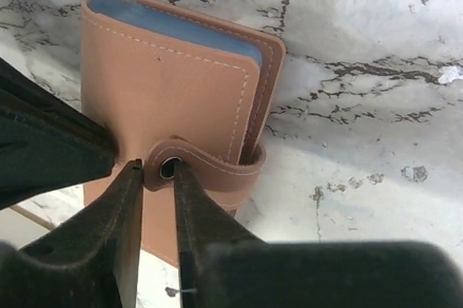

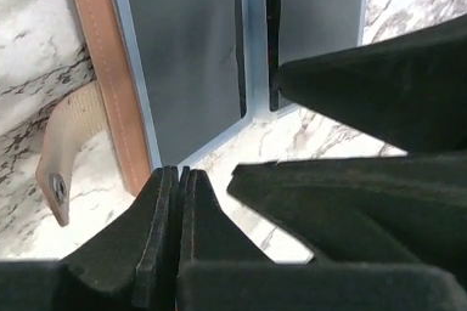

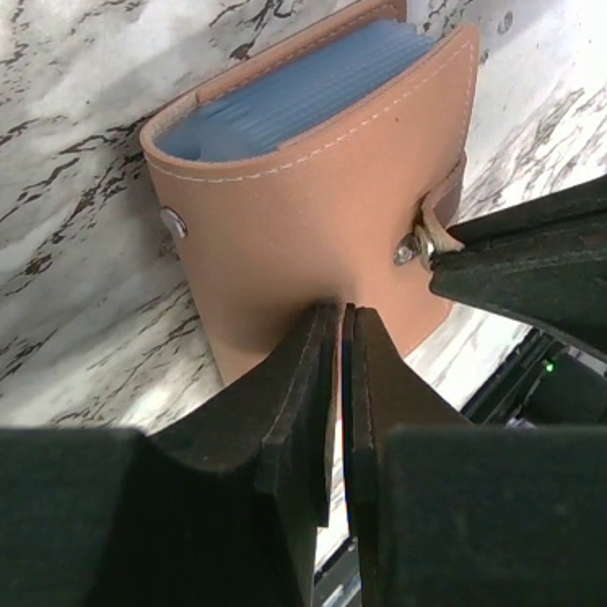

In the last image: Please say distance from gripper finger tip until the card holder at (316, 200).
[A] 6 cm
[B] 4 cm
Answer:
[B] 4 cm
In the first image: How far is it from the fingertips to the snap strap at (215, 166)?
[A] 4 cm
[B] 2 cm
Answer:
[B] 2 cm
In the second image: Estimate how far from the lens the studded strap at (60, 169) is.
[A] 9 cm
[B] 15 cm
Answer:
[B] 15 cm
